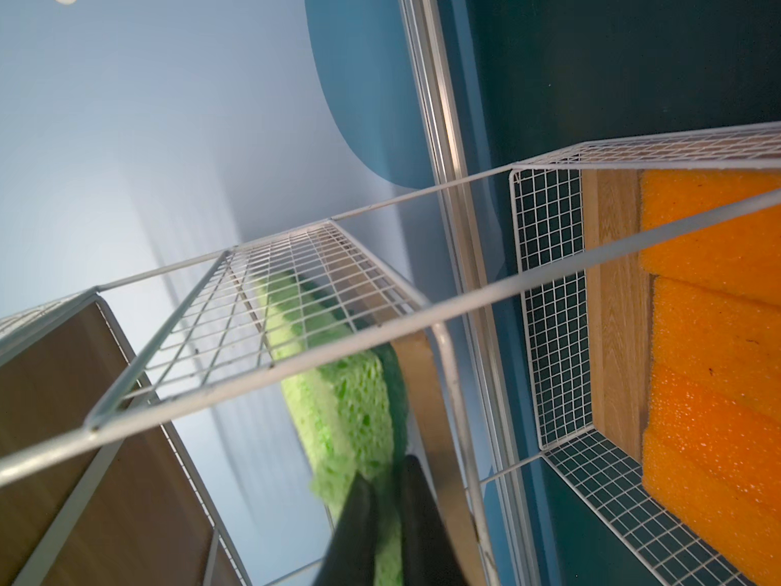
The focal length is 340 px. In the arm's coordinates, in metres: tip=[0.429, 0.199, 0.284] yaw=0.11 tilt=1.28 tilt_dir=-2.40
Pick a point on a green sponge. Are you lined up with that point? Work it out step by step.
Green sponge: pixel (346, 399)
Where the gripper would land if lowered straight down: (456, 437)
Offset right in the image ≈ -0.016 m
Offset up in the image ≈ 0.023 m
Image right, in the arm's axes = (cos(yaw), sin(yaw)) = (cos(0.11), sin(0.11)) = (0.994, 0.110)
Image up, in the arm's axes = (-sin(yaw), cos(yaw)) = (-0.110, 0.994)
Move = offset right × image right + offset up × image up = -0.016 × (0.994, 0.110) + 0.023 × (-0.110, 0.994) = (-0.018, 0.021) m
New position = tip + move = (0.429, 0.199) + (-0.018, 0.021) = (0.411, 0.220) m
Distance to move = √((-0.018)² + 0.021²) = 0.028 m
Lined up (within 0.02 m)? 0.028 ≥ 0.02, so no
